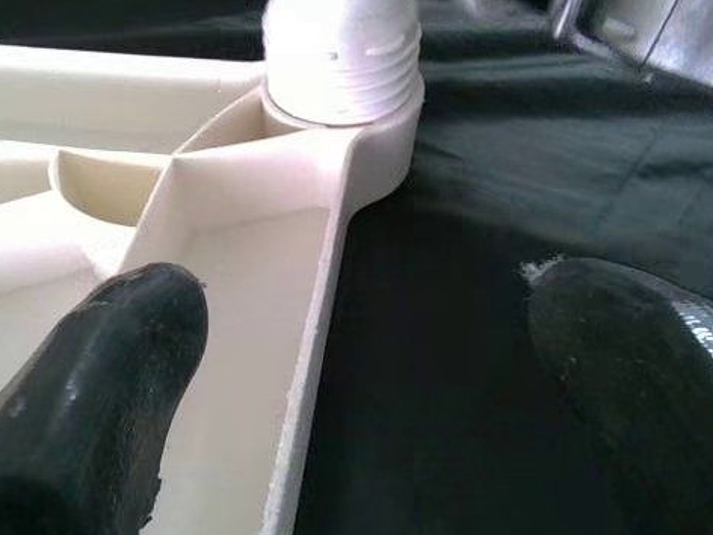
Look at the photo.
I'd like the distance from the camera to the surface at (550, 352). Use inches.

around 3.9 in

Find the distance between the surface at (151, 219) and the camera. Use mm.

around 182 mm

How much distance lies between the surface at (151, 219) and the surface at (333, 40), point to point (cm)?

around 7.9 cm

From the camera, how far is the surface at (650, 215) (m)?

around 0.236 m

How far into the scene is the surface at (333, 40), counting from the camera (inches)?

around 7.4 in

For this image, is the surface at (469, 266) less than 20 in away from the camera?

yes

